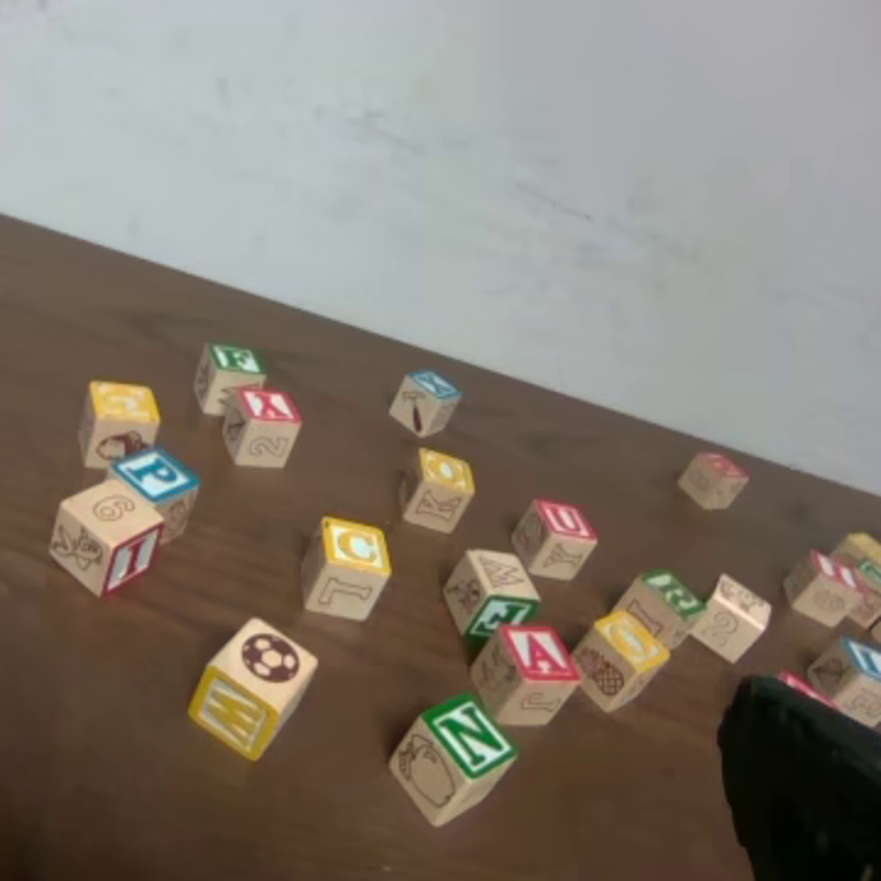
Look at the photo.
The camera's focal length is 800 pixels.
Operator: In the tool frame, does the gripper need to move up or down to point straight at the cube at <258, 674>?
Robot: Down
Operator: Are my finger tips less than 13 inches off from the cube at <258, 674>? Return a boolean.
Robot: True
